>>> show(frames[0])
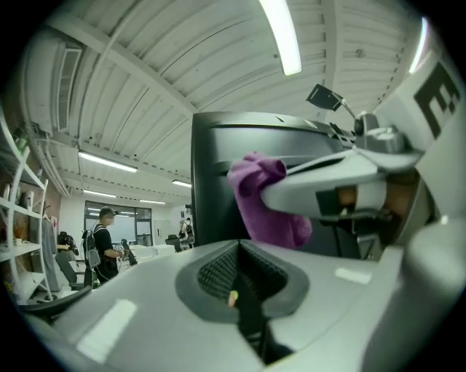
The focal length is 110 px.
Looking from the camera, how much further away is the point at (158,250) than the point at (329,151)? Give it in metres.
around 1.321 metres
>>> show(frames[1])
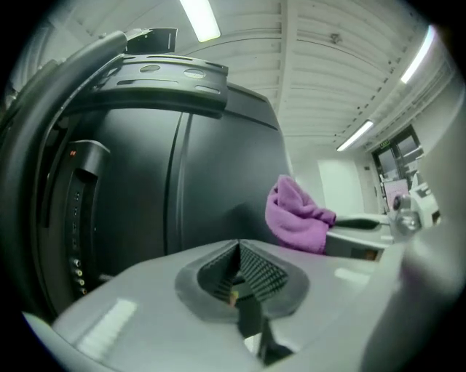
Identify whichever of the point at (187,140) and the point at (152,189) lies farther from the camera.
the point at (187,140)
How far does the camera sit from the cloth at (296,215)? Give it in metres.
around 0.119 metres
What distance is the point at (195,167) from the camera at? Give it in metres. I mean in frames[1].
around 0.162 metres
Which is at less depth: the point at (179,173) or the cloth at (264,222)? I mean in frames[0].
the cloth at (264,222)
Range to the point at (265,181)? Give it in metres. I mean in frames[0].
around 0.105 metres
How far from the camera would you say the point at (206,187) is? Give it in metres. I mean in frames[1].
around 0.160 metres
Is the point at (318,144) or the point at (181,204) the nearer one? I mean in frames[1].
the point at (181,204)
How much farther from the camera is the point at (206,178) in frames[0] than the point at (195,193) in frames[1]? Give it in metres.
0.061 metres
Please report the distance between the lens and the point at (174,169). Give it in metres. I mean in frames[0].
around 2.779 metres
